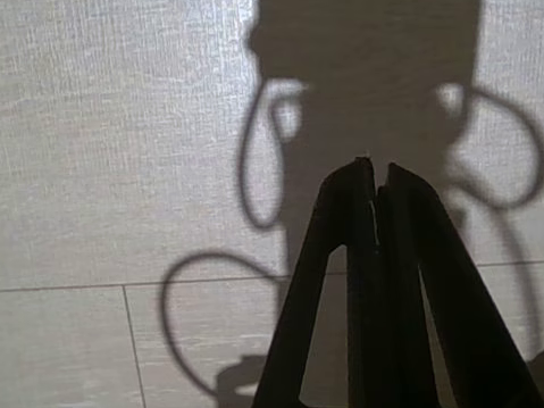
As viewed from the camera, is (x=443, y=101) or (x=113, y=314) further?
(x=113, y=314)

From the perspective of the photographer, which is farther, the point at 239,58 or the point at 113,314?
the point at 113,314

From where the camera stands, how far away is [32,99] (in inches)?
18.15

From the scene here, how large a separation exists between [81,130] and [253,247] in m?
0.130

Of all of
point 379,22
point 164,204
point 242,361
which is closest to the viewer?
point 379,22

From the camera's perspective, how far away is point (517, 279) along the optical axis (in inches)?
18.78

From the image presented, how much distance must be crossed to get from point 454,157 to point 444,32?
7.6 cm

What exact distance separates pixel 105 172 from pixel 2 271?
103 millimetres

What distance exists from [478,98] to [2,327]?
1.154 ft

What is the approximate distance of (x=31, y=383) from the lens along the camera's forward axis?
530 millimetres

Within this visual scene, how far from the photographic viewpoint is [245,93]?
45.0 cm

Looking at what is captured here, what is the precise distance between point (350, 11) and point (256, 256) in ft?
0.541

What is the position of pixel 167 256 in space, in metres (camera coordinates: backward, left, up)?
(-0.489, 0.068, -0.034)

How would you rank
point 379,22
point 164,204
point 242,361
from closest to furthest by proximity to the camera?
point 379,22 → point 164,204 → point 242,361

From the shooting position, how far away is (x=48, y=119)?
465 mm

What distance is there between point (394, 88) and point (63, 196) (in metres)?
0.220

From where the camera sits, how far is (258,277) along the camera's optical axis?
490 mm

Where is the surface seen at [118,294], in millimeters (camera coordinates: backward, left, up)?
(-501, 102, -61)

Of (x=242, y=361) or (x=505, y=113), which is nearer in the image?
(x=505, y=113)

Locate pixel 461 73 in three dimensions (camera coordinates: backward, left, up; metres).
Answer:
(-0.437, -0.113, 0.078)

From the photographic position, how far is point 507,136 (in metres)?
0.447

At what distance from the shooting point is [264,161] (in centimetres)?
46.3

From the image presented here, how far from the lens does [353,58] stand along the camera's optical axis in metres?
0.439
